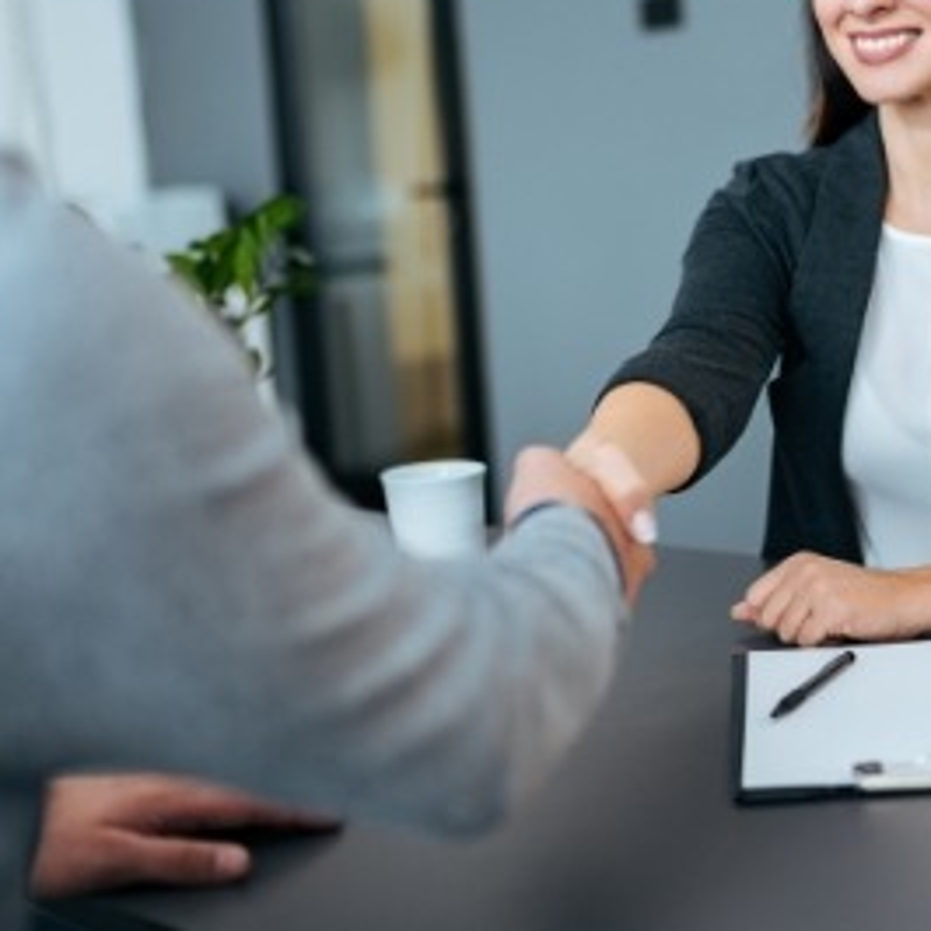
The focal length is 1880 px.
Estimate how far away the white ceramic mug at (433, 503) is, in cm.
146.8
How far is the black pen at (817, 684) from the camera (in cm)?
122.9
